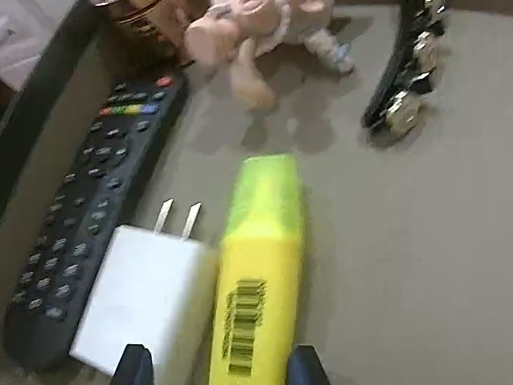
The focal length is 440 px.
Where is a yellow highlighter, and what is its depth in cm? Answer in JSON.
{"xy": [261, 245], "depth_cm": 13.0}
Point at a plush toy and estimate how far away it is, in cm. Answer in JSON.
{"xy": [285, 4], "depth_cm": 13.0}
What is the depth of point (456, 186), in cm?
12.6
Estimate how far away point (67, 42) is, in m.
0.175
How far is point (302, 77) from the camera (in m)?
0.167
